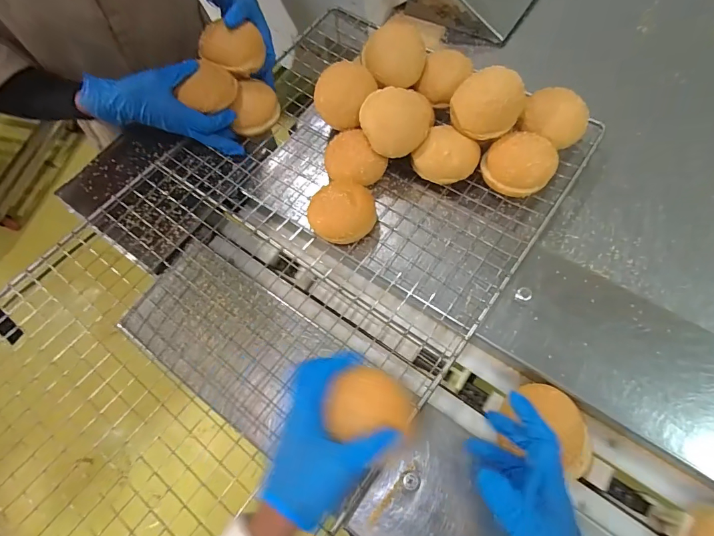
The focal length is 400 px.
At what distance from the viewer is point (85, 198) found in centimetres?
64.5

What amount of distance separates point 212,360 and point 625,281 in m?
0.557

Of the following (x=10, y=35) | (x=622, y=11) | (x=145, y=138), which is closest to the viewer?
(x=10, y=35)

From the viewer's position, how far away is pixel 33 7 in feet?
1.661

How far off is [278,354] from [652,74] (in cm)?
78.0

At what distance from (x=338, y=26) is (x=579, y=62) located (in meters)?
0.471

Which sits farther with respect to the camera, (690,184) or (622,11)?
(622,11)

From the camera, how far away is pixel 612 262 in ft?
1.794

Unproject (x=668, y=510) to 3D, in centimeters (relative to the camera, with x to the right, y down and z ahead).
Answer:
(33.7, 26.2, 42.5)

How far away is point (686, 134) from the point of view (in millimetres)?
612

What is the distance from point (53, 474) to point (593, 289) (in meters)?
0.667

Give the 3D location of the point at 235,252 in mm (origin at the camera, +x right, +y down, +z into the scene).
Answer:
(-179, -22, 598)

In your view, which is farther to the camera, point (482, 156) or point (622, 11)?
point (622, 11)

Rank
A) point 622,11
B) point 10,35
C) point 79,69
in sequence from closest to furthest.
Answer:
1. point 10,35
2. point 79,69
3. point 622,11

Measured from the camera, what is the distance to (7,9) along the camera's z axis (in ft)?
1.635

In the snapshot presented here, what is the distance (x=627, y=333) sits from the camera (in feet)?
1.536

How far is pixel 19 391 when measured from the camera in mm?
505

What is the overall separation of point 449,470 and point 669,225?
1.518 feet

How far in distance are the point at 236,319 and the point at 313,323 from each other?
0.106m

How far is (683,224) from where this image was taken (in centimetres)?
55.7

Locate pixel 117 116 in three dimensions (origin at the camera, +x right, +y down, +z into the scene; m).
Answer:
(-0.325, -0.205, 0.554)

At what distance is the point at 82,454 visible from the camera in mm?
460
